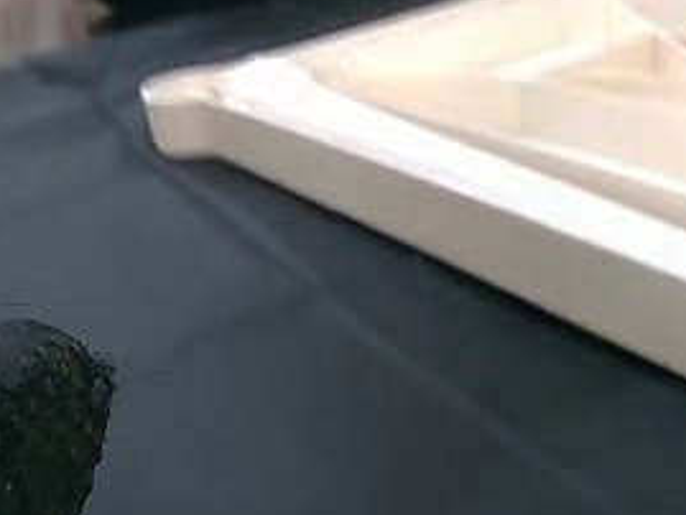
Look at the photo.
Prompt: For this image, determine the depth of point <230, 166>. Report lengths in inches. Tell me briefly.
Response: Point <230, 166> lies at roughly 22.5 inches from the camera.

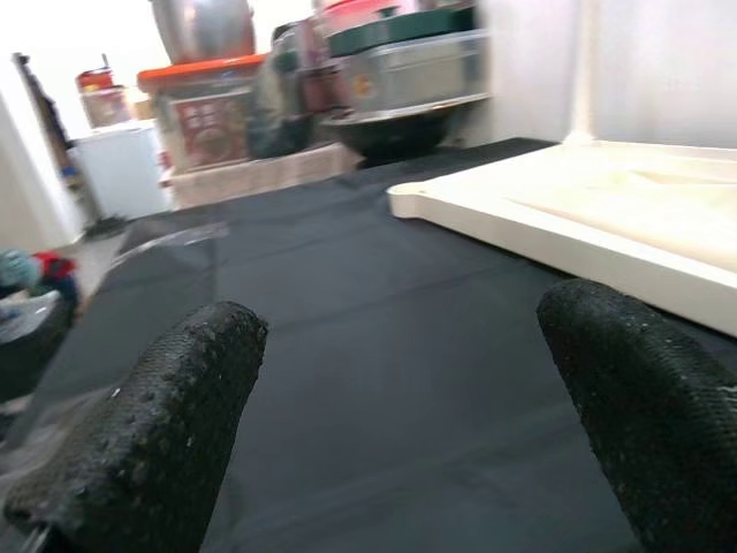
Prompt: For this image, determine the depth of point <385, 21>. Report lengths in inches. Tell me briefly.
Response: Point <385, 21> lies at roughly 39.7 inches from the camera.

